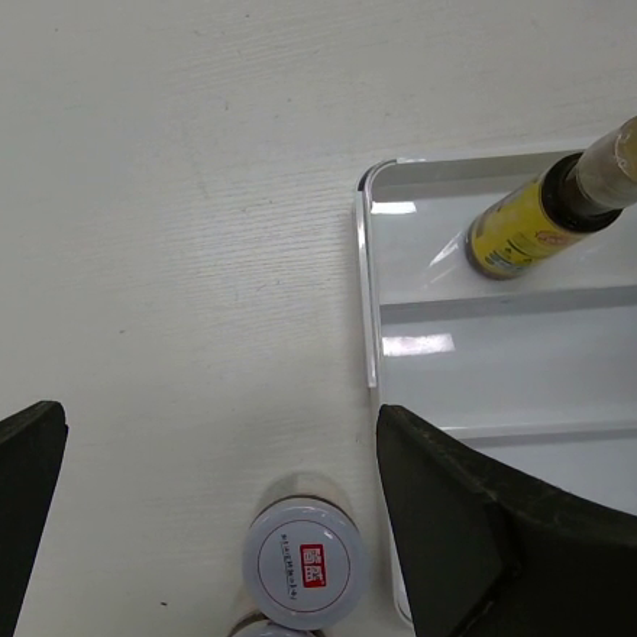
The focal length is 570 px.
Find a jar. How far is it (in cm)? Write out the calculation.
Pixel: (304, 556)
Endpoints: (244, 575), (358, 532)
Size in the image = sqrt((358 - 244)^2 + (575 - 532)^2) = 122 px
Real size ≈ 5.9 cm
Distance from the camera = focal length * real size / size in the image = 570 * 5.9 / 122 = 27.6 cm
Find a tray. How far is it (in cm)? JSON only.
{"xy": [562, 369], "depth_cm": 34.8}
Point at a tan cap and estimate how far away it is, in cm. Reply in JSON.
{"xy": [636, 159], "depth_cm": 20.3}
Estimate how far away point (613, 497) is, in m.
0.341
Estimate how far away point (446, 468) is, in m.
0.098
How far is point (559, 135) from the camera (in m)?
0.364
